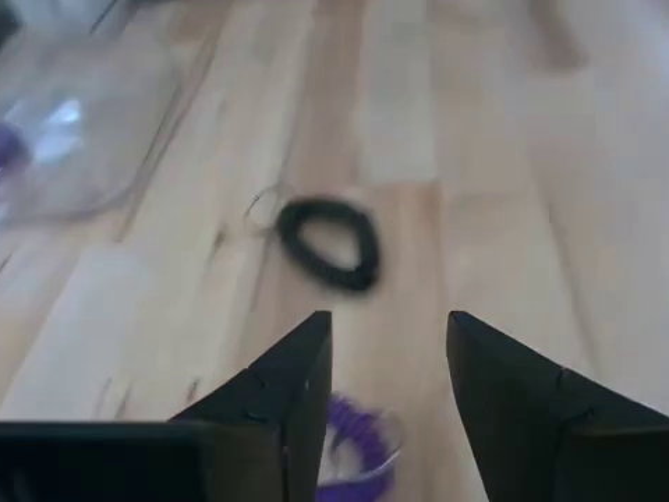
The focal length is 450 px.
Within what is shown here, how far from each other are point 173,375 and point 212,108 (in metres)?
0.186

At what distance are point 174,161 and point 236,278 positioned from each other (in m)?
0.105

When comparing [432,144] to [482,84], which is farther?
[482,84]

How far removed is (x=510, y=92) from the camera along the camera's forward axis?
242 mm

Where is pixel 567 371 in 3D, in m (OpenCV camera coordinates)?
(0.039, 0.020, 0.072)

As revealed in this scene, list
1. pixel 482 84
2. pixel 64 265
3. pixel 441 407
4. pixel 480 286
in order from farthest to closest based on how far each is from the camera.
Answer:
pixel 482 84
pixel 64 265
pixel 480 286
pixel 441 407

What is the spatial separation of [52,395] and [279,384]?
0.507ft

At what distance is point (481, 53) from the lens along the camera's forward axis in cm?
27.3

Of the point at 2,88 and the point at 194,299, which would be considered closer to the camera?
the point at 194,299

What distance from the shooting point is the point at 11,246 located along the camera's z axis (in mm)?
245

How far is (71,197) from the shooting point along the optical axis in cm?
26.3

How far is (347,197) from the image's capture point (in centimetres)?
21.6

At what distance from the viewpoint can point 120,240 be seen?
230 millimetres

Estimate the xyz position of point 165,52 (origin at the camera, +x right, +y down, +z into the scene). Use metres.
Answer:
(-0.135, -0.158, 0.365)

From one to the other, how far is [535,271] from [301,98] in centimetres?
18.0

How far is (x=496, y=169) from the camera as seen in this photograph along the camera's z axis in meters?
0.208

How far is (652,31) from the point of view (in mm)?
252

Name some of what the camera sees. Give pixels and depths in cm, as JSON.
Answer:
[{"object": "purple keychain", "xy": [363, 435], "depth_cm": 14.4}]
